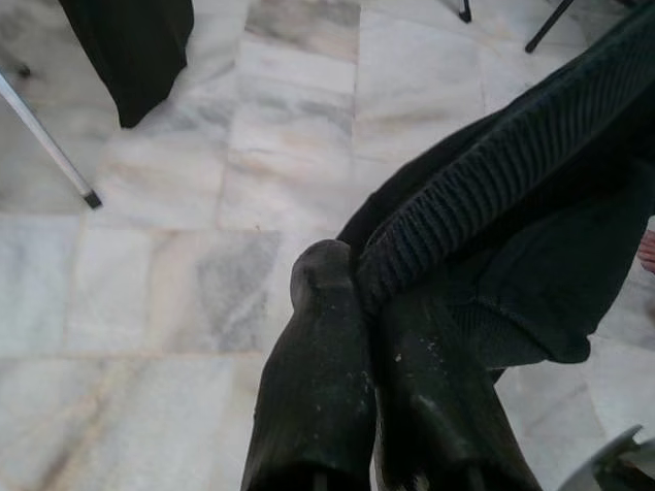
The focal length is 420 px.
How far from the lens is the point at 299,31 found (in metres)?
1.104

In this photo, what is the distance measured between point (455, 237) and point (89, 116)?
1.084 meters

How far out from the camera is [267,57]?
105.6cm

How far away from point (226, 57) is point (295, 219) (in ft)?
1.630

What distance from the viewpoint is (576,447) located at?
0.711 metres

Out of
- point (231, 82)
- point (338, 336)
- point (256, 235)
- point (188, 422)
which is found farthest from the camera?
point (231, 82)

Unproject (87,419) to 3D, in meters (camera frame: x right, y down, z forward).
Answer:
(-0.402, 0.291, 0.698)

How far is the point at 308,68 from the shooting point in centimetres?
104.4

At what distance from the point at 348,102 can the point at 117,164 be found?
538mm

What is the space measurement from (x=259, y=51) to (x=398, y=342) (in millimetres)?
1139

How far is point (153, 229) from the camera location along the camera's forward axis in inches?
32.98

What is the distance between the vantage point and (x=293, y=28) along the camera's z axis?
3.640ft

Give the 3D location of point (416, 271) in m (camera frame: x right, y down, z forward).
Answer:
(0.015, 0.004, 0.070)

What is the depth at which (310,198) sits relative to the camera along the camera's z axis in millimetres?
881

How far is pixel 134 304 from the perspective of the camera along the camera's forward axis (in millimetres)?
772

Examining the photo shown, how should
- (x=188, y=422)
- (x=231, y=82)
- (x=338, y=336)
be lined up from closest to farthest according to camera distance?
(x=338, y=336), (x=188, y=422), (x=231, y=82)

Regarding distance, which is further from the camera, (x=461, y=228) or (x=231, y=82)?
(x=231, y=82)

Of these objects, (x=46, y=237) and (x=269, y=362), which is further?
(x=46, y=237)

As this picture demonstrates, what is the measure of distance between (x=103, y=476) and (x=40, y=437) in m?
0.121

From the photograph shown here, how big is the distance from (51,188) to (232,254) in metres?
0.416

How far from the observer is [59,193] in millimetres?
866

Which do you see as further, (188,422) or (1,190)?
(1,190)

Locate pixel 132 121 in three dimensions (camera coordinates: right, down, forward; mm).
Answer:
(-428, -273, 920)
